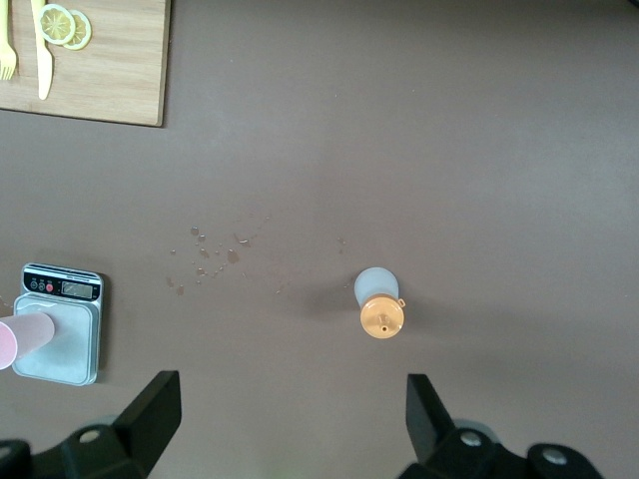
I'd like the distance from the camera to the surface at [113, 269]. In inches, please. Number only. 26.4
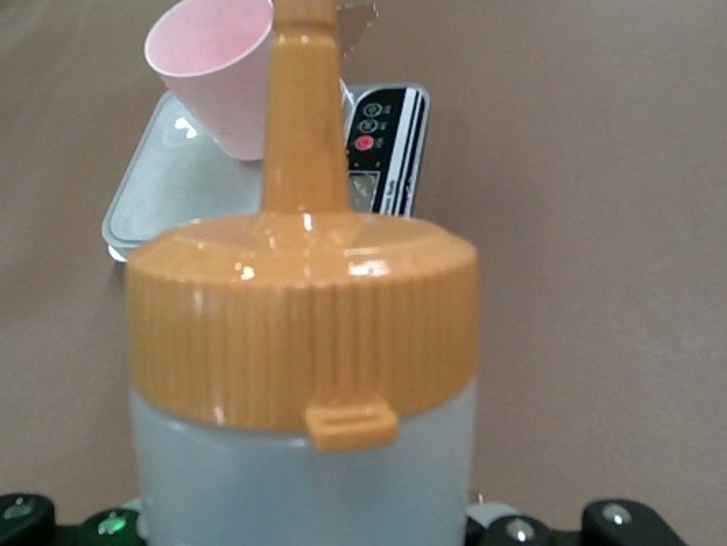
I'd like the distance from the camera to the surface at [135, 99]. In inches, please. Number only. 20.8
